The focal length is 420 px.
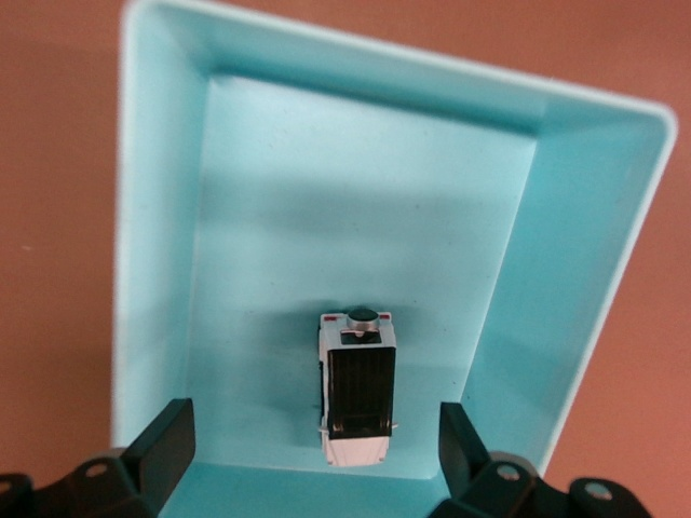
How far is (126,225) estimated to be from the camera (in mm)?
180

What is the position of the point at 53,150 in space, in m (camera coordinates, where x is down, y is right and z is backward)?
(-0.069, -0.184, -0.258)

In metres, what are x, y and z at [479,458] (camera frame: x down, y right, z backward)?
(0.055, 0.036, -0.115)

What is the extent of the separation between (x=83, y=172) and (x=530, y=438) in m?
0.324

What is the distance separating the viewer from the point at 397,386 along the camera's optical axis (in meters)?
0.334

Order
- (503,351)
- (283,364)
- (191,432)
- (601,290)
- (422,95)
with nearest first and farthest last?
(191,432) → (601,290) → (422,95) → (503,351) → (283,364)

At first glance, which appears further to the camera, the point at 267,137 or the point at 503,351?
the point at 503,351

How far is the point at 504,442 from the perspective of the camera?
0.277 m

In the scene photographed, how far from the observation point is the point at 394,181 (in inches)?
11.17

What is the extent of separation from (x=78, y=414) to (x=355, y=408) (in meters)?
0.215

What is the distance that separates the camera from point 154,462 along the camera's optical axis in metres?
0.119

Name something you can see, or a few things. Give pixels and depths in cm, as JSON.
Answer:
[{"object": "jeep", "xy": [360, 389], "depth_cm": 27.0}, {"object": "bin", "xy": [583, 271], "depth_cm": 22.7}]

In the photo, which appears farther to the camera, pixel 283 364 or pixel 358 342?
pixel 283 364

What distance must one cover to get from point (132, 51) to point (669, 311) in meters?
0.411

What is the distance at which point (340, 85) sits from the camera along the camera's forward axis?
0.822 ft

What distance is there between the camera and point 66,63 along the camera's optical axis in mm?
244

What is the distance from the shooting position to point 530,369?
0.854ft

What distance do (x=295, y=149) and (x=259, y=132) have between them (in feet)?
0.081
